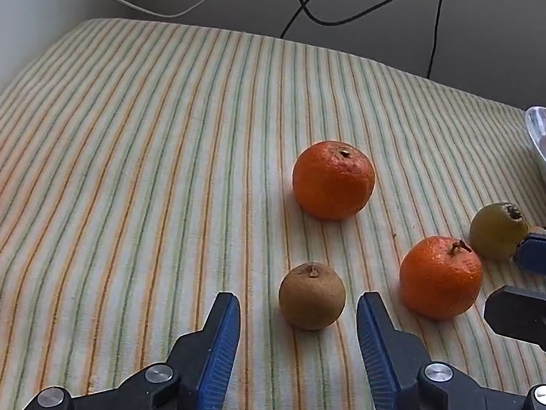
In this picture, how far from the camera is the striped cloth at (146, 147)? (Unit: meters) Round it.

Approx. 0.18m

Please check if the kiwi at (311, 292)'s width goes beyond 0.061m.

Nope

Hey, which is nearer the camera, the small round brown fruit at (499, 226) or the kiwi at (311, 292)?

The kiwi

